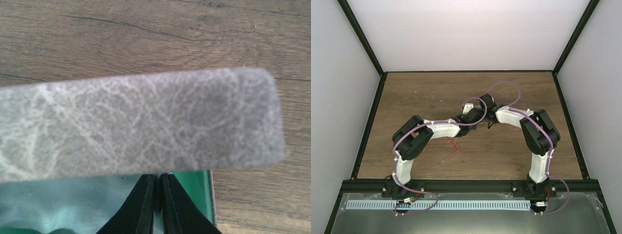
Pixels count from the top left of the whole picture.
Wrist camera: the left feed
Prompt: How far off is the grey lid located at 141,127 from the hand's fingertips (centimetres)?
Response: around 7.2 centimetres

